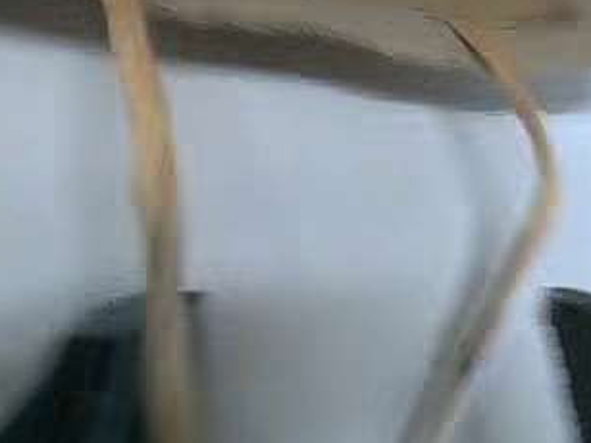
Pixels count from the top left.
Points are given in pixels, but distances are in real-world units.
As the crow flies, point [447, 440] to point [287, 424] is 27 millimeters.
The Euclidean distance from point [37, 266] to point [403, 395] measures 56 millimeters.
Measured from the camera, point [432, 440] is 112 millimeters away.
